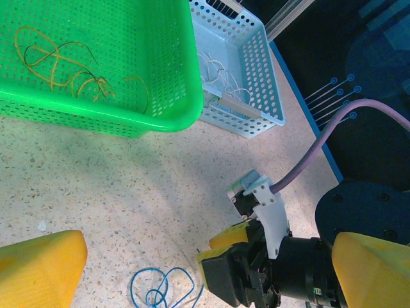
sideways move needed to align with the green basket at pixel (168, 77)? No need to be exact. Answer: left: 59 millimetres
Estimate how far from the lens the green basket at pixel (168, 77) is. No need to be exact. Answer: around 355 millimetres
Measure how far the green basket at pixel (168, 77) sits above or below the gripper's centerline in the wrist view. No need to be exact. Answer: up: 8 millimetres
